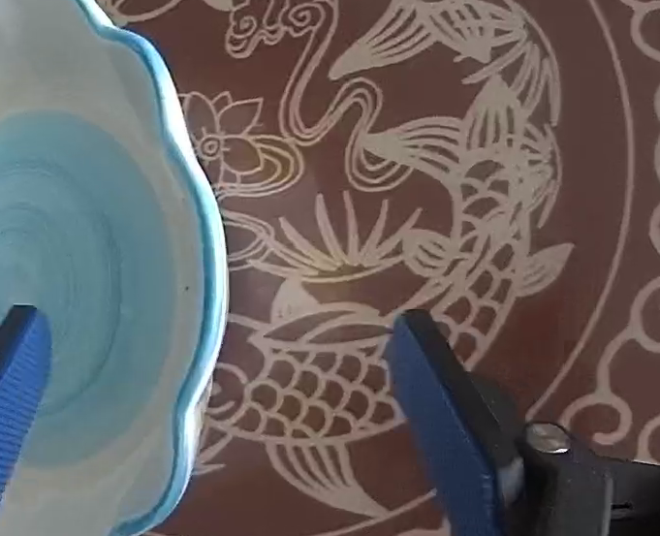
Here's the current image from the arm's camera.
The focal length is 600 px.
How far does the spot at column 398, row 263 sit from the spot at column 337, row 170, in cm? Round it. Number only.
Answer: 3
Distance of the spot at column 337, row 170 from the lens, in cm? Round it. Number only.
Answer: 16
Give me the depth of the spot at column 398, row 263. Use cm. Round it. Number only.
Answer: 15
